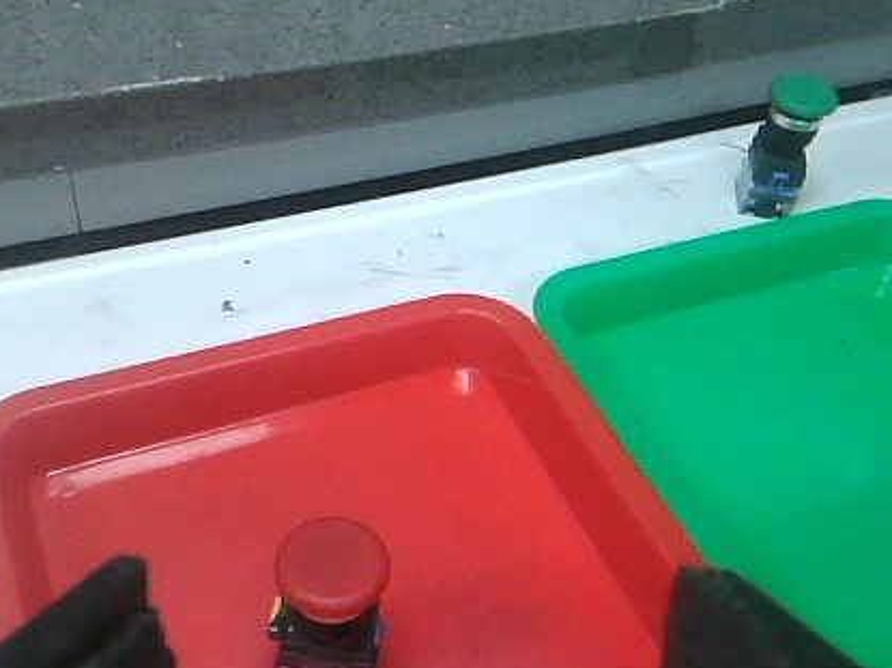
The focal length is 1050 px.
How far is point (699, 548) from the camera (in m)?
0.425
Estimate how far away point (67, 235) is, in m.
0.559
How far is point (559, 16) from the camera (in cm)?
58.1
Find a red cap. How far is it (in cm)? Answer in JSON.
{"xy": [329, 561], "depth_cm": 34.9}
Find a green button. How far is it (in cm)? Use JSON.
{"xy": [802, 97], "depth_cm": 58.5}
